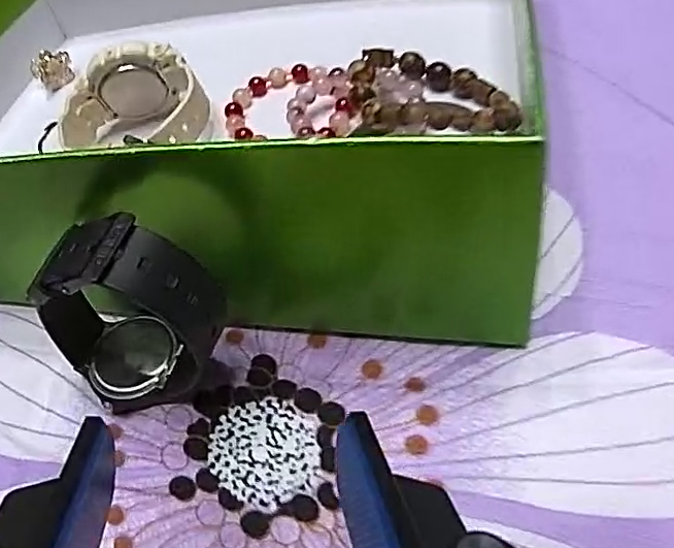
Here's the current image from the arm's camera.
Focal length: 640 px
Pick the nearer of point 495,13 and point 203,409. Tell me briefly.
Should be point 203,409.
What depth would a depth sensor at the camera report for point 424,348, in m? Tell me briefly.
Approximately 0.183 metres.
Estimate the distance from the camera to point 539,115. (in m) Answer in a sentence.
It's 0.123 metres away.
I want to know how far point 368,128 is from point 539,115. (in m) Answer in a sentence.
That's roughly 0.113 metres.
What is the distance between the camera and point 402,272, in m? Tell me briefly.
About 0.159 metres.
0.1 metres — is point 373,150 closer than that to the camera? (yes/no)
No
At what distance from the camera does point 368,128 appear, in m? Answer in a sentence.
I'd estimate 0.230 metres.
